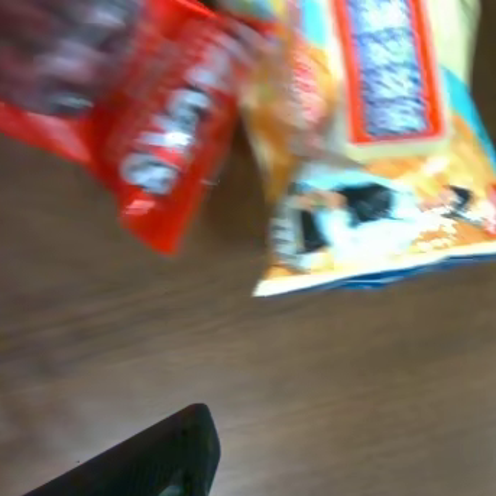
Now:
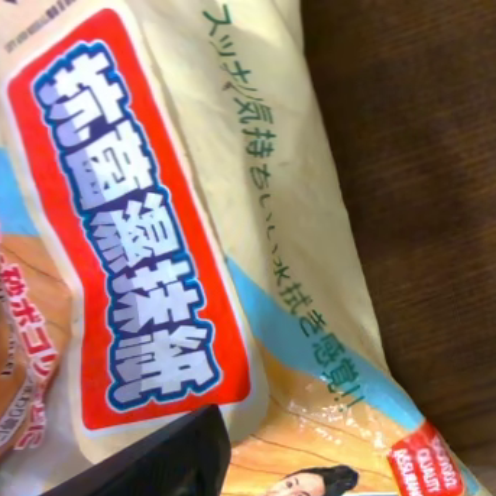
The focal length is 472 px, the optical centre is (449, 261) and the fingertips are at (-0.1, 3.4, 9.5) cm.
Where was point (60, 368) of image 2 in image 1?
[327, 117]
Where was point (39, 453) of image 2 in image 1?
[319, 156]
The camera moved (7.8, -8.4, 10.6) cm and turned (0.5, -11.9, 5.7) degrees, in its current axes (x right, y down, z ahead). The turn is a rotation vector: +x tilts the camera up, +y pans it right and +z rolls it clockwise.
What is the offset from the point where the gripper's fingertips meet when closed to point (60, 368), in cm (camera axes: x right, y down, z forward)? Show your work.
Match in image 1: (327, 117)
Lens distortion: small
Corrected for the turn = (327, 117) rotated by (-0.5, 11.9, -5.7) degrees = (415, 134)
Parallax in x = 415 - 60 = 355 px
Pixels from centre = 415 - 449 = -34 px
Depth = (focal length · move right - pixels from centre · move ahead) / parallax = (472 · 7.8 - (-34) · 10.6) / 355 = (3681.6 - (-360.4)) / 355 = 4042 / 355 = 11.4 cm
Right of the camera ≈ -9.6 cm
Down from the camera ≈ 2.6 cm
Offset = (right, down, depth) - fingertips = (-9.6, 2.6, 11.4) - (-0.1, 3.4, 9.5) = (-9.5, -0.8, 1.9) cm
Between the fingers? no
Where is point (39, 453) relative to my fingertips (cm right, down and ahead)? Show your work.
Match in image 1: (319, 156)
Lens distortion: small
Corrected for the turn = (319, 156) rotated by (-0.5, 11.9, -5.7) degrees = (411, 172)
Parallax in x = 411 - 39 = 372 px
Pixels from centre = 411 - 449 = -38 px
Depth = (focal length · move right - pixels from centre · move ahead) / parallax = (472 · 7.8 - (-38) · 10.6) / 372 = (3681.6 - (-402.8)) / 372 = 4084.4 / 372 = 11.0 cm
Right of the camera = (x - centre x) · depth / focal length = (39 - 449) · 11.0 / 472 = -9.6 cm
Down from the camera = (y - centre y) · depth / focal length = (453 - 261) · 11.0 / 472 = 4.5 cm
Offset = (right, down, depth) - fingertips = (-9.6, 4.5, 11.0) - (-0.1, 3.4, 9.5) = (-9.5, 1.1, 1.5) cm
Between the fingers? no
